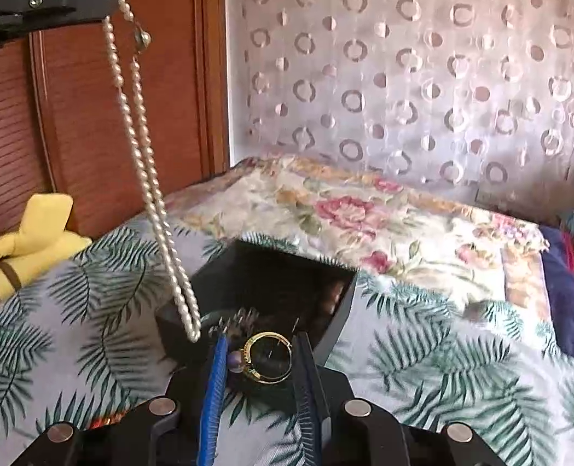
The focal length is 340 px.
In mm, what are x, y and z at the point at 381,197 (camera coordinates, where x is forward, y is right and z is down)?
(1305, 377, -143)

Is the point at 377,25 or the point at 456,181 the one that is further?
the point at 456,181

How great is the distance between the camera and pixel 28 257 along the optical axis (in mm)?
551

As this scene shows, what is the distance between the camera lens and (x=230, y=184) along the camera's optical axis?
125.4 cm

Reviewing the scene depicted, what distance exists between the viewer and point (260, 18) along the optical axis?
75.58 inches

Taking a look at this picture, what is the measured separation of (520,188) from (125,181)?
2067 millimetres

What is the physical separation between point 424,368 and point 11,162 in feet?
3.299

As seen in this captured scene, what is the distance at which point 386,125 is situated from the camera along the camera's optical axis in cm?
193.7

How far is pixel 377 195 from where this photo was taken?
131.5cm

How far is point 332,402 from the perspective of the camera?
82mm

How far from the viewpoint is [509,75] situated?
4.737 ft

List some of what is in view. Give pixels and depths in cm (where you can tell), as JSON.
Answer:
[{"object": "palm-leaf cloth", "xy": [453, 384], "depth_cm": 24.7}, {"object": "yellow plush toy", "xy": [15, 258], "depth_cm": 53.3}, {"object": "floral bed", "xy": [371, 220], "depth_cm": 113.5}, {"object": "necklace", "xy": [152, 176]}]

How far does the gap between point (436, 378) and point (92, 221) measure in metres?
1.043

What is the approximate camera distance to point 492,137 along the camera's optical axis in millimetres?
1657

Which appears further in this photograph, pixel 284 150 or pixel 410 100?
pixel 284 150

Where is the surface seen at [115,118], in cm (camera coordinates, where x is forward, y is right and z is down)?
(94.3, -54.3, -38.2)

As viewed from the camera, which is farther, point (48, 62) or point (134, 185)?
point (134, 185)

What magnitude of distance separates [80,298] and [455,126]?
2004 millimetres
